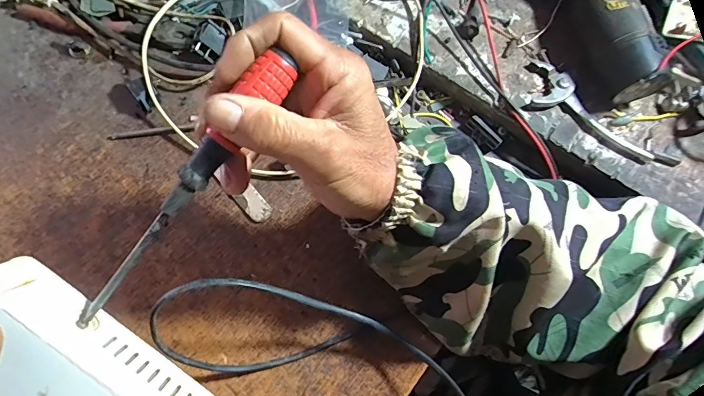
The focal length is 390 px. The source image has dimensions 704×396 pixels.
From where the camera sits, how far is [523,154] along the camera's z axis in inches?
14.98

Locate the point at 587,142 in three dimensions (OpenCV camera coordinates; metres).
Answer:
(0.212, -0.050, 0.354)

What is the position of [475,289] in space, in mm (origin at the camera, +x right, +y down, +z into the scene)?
(77, 57, 247)

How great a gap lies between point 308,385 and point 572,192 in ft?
0.819

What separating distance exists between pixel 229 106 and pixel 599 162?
328 millimetres

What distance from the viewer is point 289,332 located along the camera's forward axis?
1.046 feet

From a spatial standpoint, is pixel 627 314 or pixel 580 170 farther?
pixel 580 170

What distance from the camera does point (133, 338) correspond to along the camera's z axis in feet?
0.708

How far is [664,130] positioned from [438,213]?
287 millimetres

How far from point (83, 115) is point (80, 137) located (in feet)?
0.079

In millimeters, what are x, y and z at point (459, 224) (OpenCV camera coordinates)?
(63, 16, 230)

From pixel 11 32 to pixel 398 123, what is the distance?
41.1 cm

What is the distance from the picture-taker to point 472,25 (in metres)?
0.381

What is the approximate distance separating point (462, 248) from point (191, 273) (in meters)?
0.223

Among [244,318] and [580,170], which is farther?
[580,170]

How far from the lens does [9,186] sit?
0.351 metres

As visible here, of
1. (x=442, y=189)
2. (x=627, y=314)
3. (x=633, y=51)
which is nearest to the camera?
(x=442, y=189)

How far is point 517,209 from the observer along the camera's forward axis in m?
0.245

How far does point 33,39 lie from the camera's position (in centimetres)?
40.7

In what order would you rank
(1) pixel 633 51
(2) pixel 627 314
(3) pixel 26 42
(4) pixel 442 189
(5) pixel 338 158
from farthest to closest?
(3) pixel 26 42 → (1) pixel 633 51 → (2) pixel 627 314 → (4) pixel 442 189 → (5) pixel 338 158

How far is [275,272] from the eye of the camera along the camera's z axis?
0.334 m

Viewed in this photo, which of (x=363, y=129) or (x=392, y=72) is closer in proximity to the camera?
(x=363, y=129)

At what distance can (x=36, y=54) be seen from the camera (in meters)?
0.401
